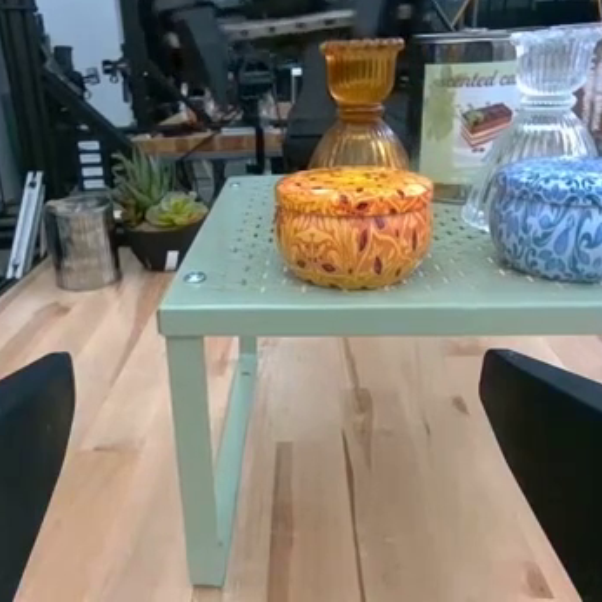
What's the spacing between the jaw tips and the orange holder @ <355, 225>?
10.0 cm

